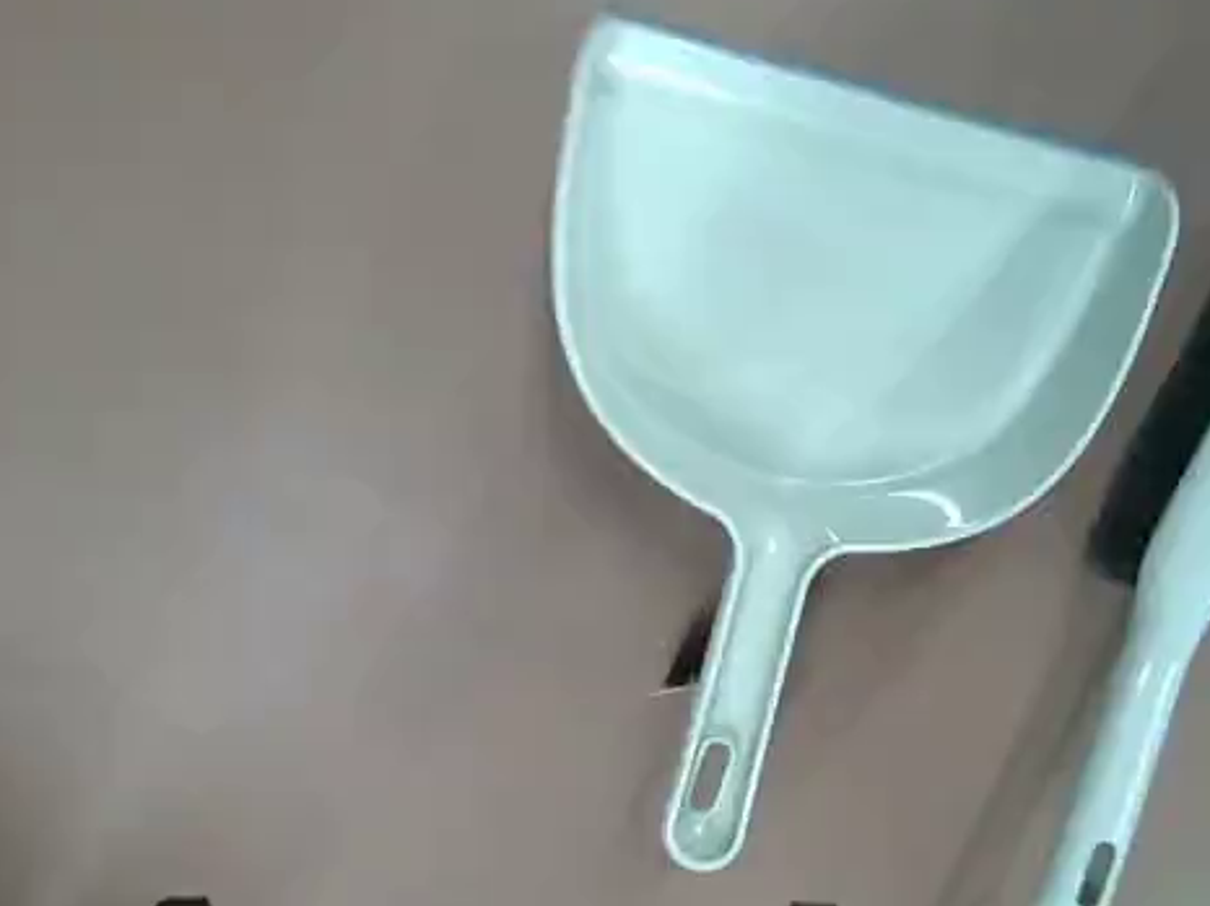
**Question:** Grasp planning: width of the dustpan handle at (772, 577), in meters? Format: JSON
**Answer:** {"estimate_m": 0.030}

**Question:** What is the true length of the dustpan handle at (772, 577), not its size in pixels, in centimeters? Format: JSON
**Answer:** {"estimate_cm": 13.0}

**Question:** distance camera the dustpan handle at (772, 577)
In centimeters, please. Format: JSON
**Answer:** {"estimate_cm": 38.4}

